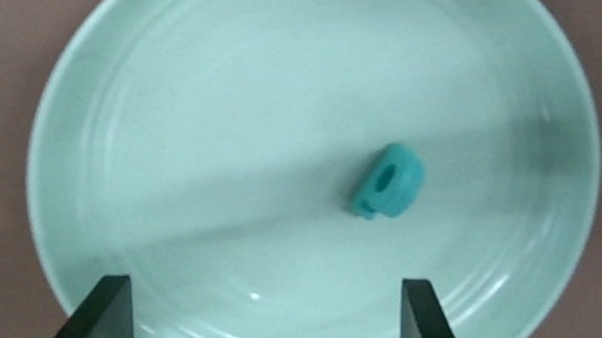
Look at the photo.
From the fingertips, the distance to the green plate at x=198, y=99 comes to 81 millimetres.
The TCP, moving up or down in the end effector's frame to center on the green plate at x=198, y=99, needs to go 48 millimetres up.
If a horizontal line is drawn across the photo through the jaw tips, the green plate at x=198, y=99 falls above it.
